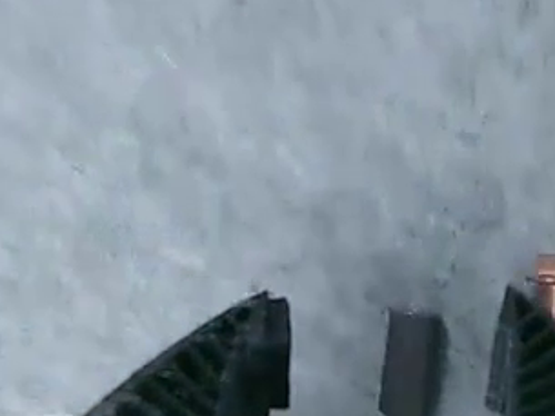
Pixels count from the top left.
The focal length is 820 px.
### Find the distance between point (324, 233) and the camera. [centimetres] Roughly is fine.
The camera is 30 centimeters from point (324, 233).

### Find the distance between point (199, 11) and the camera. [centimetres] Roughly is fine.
The camera is 33 centimeters from point (199, 11).

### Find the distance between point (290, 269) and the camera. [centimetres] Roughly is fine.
The camera is 30 centimeters from point (290, 269).

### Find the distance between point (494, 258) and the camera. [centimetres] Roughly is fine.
The camera is 28 centimeters from point (494, 258).

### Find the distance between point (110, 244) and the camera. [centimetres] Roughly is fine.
The camera is 33 centimeters from point (110, 244).

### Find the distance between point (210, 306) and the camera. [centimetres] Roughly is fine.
The camera is 31 centimeters from point (210, 306).

